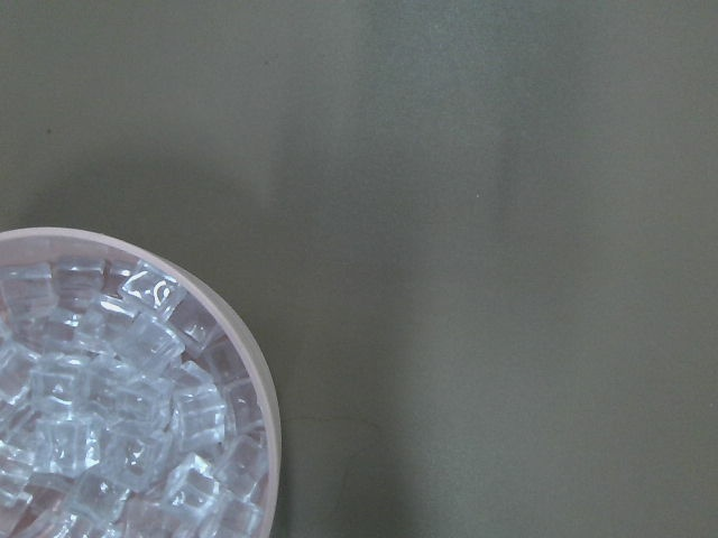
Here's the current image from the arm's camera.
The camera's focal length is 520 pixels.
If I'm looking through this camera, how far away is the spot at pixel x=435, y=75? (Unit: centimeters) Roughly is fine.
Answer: 30 centimeters
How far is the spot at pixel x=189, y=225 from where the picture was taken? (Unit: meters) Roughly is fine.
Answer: 0.32 meters
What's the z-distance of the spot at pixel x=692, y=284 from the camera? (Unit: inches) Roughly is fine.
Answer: 11 inches
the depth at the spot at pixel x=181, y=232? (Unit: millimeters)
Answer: 316 millimeters
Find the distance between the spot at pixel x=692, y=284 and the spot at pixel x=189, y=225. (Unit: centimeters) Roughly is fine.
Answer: 29 centimeters
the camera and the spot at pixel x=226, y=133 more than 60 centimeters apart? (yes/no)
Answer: no
